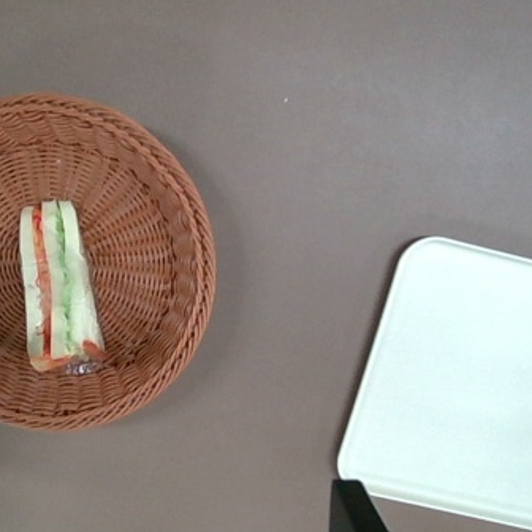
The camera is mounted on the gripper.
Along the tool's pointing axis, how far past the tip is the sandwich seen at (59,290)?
around 13.1 inches
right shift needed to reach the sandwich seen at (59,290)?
no
